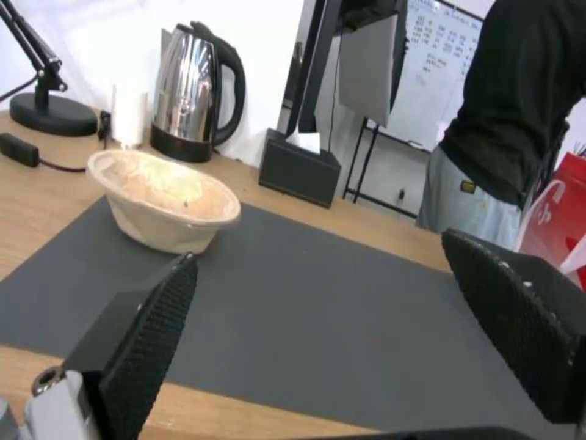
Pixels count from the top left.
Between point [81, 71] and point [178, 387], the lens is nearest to point [178, 387].
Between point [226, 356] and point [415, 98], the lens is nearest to point [226, 356].
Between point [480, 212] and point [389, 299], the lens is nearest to point [389, 299].
